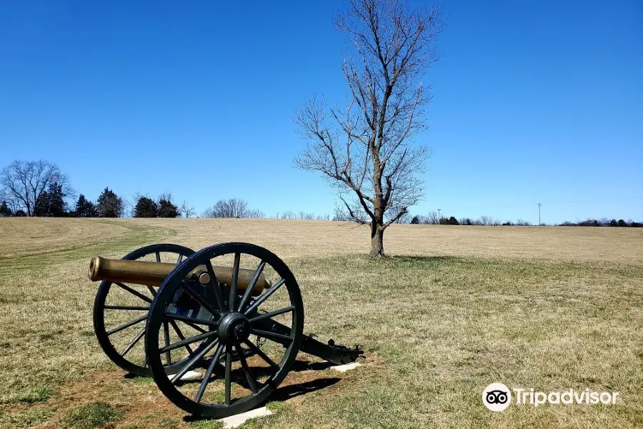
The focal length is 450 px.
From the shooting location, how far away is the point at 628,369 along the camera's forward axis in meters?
5.67

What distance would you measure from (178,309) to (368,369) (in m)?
2.62

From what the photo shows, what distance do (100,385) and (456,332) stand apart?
5.53 m

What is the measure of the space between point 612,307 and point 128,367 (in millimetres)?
9909

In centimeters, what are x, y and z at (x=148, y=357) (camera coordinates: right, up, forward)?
(-138, -114, 361)

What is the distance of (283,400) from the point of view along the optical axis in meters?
4.78

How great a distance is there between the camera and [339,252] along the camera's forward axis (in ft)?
75.4

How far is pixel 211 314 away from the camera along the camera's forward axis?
4422 millimetres

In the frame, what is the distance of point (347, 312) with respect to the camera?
970 centimetres

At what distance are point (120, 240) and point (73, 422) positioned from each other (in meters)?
30.2

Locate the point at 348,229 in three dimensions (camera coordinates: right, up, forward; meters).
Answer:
(3.11, -1.70, 52.50)

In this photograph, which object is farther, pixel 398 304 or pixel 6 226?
pixel 6 226

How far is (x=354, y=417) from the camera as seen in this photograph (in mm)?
4309

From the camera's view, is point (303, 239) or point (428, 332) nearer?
point (428, 332)

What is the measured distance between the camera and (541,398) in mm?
4785

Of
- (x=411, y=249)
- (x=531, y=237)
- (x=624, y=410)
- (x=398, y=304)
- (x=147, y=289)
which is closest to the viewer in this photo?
(x=624, y=410)

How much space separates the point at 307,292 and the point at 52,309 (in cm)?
591

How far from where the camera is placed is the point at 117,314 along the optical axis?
9.36m

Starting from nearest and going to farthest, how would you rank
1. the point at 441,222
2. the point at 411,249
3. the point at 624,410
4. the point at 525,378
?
1. the point at 624,410
2. the point at 525,378
3. the point at 411,249
4. the point at 441,222

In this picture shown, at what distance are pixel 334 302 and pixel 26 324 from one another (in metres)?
6.29

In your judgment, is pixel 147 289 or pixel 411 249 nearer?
pixel 147 289

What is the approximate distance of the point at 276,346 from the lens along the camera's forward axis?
7.13 m

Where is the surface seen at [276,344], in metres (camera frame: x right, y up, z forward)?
(-0.72, -2.07, 7.22)
